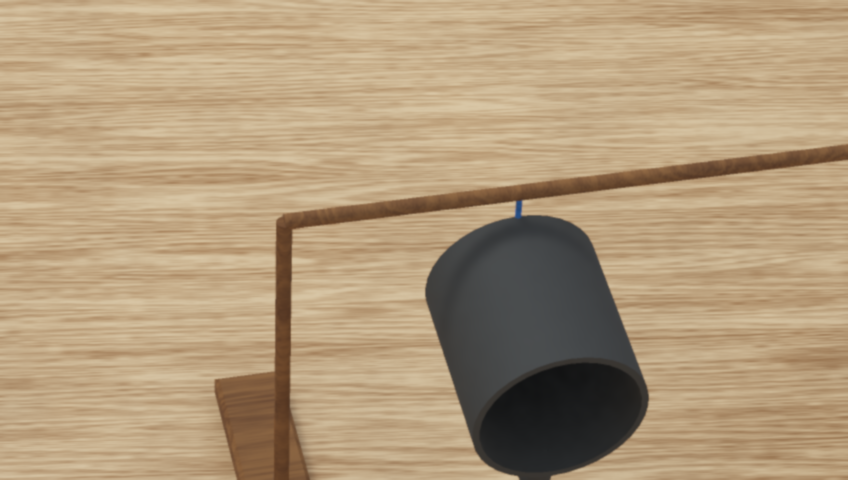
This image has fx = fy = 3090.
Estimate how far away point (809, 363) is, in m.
1.427
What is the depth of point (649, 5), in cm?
162.4
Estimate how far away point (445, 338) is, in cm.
125.0
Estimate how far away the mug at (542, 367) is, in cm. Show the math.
Physical size ≈ 10.6 cm
Edge pixels: (490, 223), (579, 468)
Apparent size = √((579 − 490)² + (468 − 223)²) = 261 px
Depth = focal length × physical size ÷ apparent size = 3090 × 10.6 ÷ 261 = 125.5 cm
